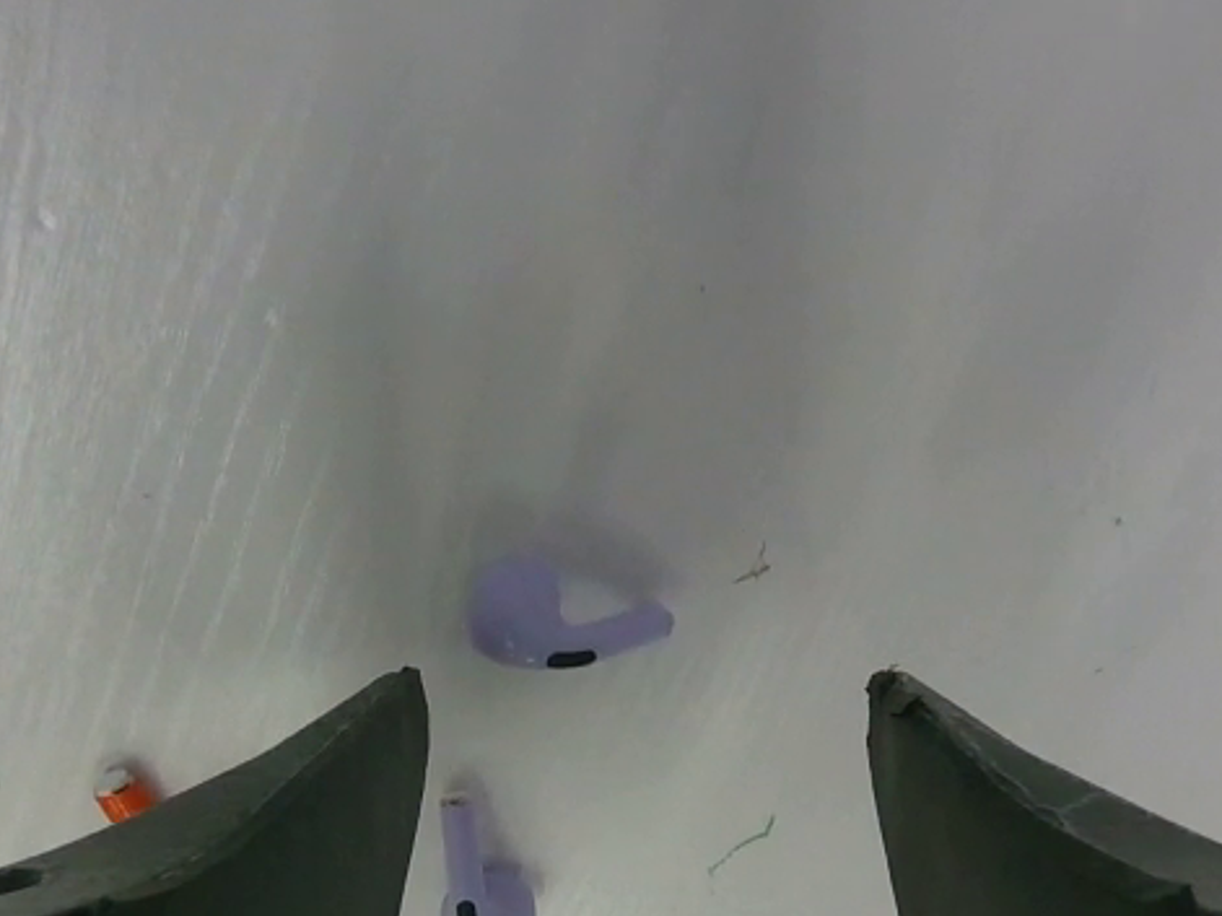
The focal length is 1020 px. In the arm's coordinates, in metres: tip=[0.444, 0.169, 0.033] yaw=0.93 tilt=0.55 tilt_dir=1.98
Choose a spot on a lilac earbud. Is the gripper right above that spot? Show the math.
Lilac earbud: at (517, 626)
Where the gripper would land: (614, 636)
Gap right in the picture ≈ -0.016 m
Gap up in the picture ≈ 0.004 m
Picture right, in the arm's axes = (cos(yaw), sin(yaw)) = (cos(0.93), sin(0.93)) = (0.598, 0.802)
Picture up, in the arm's axes = (-sin(yaw), cos(yaw)) = (-0.802, 0.598)
Move = gap right × picture right + gap up × picture up = -0.016 × (0.598, 0.802) + 0.004 × (-0.802, 0.598) = (-0.013, -0.010) m
New position = tip + move = (0.444, 0.169) + (-0.013, -0.010) = (0.431, 0.159) m
Length of the move = √((-0.013)² + (-0.010)²) = 0.016 m
Lined up (within 0.02 m)? 0.016 < 0.02, so yes
